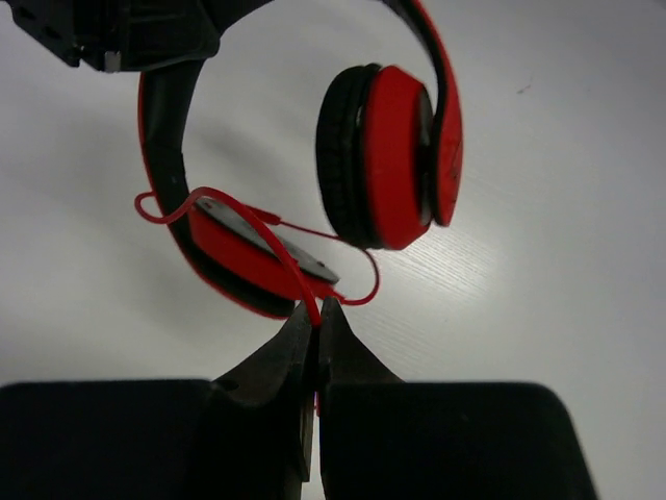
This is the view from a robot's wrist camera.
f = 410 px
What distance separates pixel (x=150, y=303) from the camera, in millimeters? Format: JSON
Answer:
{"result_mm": 374}
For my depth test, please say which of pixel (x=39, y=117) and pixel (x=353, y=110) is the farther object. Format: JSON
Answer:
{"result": "pixel (x=39, y=117)"}
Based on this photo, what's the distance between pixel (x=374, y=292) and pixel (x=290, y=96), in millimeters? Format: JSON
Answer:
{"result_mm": 212}
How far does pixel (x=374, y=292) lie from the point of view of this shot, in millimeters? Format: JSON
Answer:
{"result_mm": 401}
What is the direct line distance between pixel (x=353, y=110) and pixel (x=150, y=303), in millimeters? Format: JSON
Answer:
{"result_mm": 292}
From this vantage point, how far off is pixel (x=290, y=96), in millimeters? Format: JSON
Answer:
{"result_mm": 412}
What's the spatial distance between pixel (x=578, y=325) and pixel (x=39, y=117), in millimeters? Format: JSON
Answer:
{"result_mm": 571}
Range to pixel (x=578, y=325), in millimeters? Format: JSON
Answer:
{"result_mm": 431}
